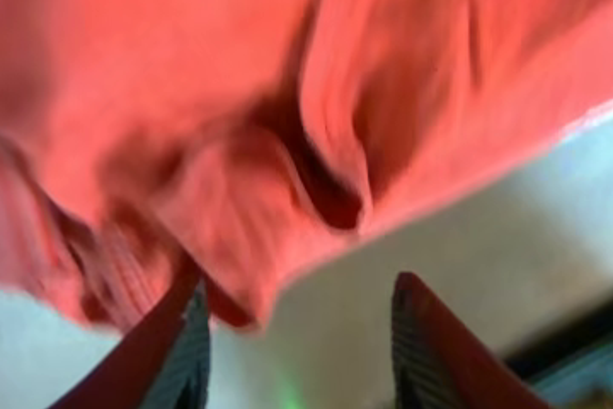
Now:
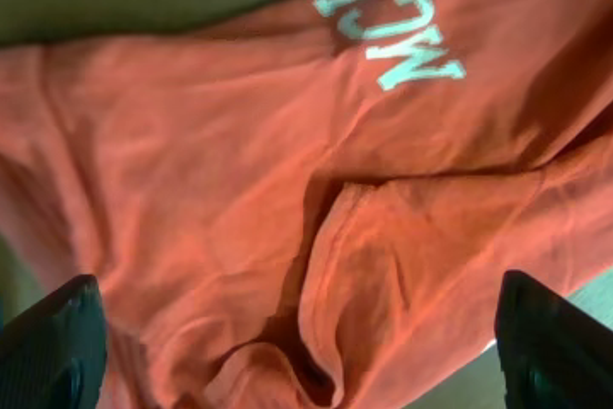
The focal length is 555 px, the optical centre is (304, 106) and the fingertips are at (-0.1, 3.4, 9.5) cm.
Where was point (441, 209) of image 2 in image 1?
out of view
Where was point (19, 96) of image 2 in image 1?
out of view
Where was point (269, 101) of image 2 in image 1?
out of view
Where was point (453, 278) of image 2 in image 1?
[560, 43]
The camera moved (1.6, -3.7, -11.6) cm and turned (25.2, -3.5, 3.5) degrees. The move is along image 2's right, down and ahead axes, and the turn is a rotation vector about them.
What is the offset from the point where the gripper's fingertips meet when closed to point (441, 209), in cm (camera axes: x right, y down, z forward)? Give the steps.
Match in image 1: out of view, so can't triangulate
Estimated depth ≈ 27.7 cm
Right of the camera = (x − centre x) × depth / focal length = (441 − 304) × 27.7 / 555 = 6.8 cm
Down from the camera = (y − centre y) × depth / focal length = (209 − 106) × 27.7 / 555 = 5.1 cm
Offset = (right, down, depth) − fingertips = (6.8, 5.1, 27.7) − (-0.1, 3.4, 9.5) = (6.9, 1.7, 18.2) cm
Would closing now pinch that exact spot? no
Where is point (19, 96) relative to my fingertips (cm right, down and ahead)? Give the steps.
Match in image 1: out of view, so can't triangulate
Estimated depth ≈ 21.2 cm
Right of the camera = (x − centre x) × depth / focal length = (19 − 304) × 21.2 / 555 = -10.9 cm
Down from the camera = (y − centre y) × depth / focal length = (96 − 106) × 21.2 / 555 = -0.4 cm
Offset = (right, down, depth) − fingertips = (-10.9, -0.4, 21.2) − (-0.1, 3.4, 9.5) = (-10.8, -3.8, 11.7) cm
Would closing now pinch that exact spot? no
